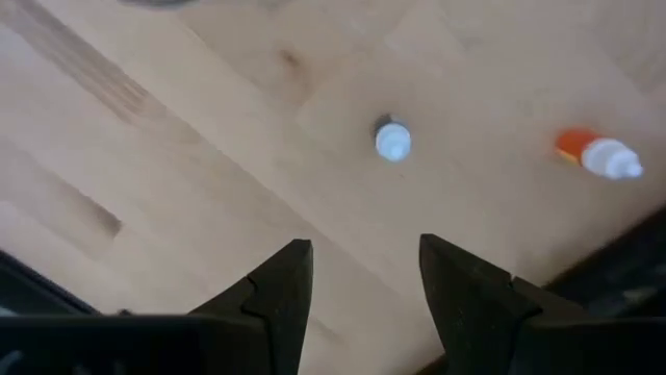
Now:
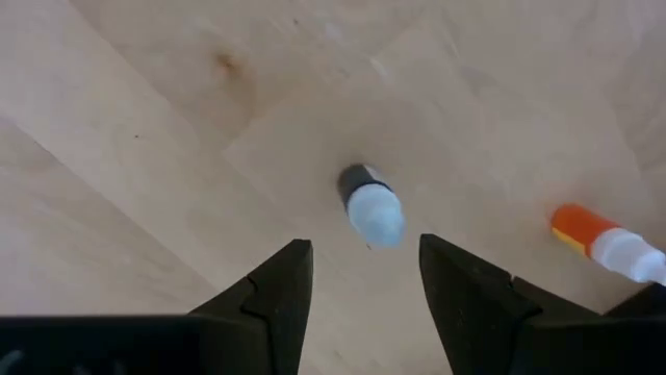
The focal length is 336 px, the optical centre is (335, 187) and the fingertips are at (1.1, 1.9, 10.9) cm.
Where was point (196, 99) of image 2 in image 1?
[272, 84]
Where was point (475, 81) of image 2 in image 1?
[468, 42]
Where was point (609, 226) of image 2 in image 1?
[595, 137]
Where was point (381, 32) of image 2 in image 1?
[389, 19]
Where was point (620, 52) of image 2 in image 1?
out of view
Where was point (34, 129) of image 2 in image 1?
[185, 115]
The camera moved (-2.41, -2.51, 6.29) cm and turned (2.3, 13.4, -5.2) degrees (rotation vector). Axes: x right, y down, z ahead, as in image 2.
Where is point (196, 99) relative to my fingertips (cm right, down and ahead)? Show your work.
Match in image 1: (272, 84)
Lens distortion: small
Without the rotation = (272, 84) rotated by (-2.3, -13.4, 5.2) degrees = (197, 83)
Parallax in y = 83 - 99 = -16 px
Pixels from centre = 83 - 187 = -104 px
Depth = (focal length · move down - pixels from centre · move ahead) / parallax = (336 · (-2.51) - (-104) · 6.29) / (-16) = (-843.36 - (-654.16)) / (-16) = -189.2 / (-16) = 11.8 cm
Right of the camera = (x - centre x) · depth / focal length = (196 - 335) · 11.8 / 336 = -4.9 cm
Down from the camera = (y - centre y) · depth / focal length = (99 - 187) · 11.8 / 336 = -3.1 cm
From the fingertips = (right, down, depth) - fingertips = (-4.9, -3.1, 11.8) - (1.1, 1.9, 10.9) = (-6.0, -5.0, 0.9) cm
Between the fingers? no
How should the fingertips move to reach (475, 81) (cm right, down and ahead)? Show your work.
Match in image 1: (468, 42)
Lens distortion: small
Without the rotation = (468, 42) rotated by (-2.3, -13.4, 5.2) degrees = (393, 75)
Parallax in x = 393 - 475 = -82 px
Pixels from centre = 393 - 335 = 58 px
Depth = (focal length · move right - pixels from centre · move ahead) / parallax = (336 · (-2.41) - 58 · 6.29) / (-82) = (-809.76 - 364.82) / (-82) = -1174.58 / (-82) = 14.3 cm
Right of the camera = (x - centre x) · depth / focal length = (475 - 335) · 14.3 / 336 = 6.0 cm
Down from the camera = (y - centre y) · depth / focal length = (81 - 187) · 14.3 / 336 = -4.5 cm
From the fingertips = (right, down, depth) - fingertips = (6.0, -4.5, 14.3) - (1.1, 1.9, 10.9) = (4.9, -6.4, 3.4) cm
Between the fingers? no
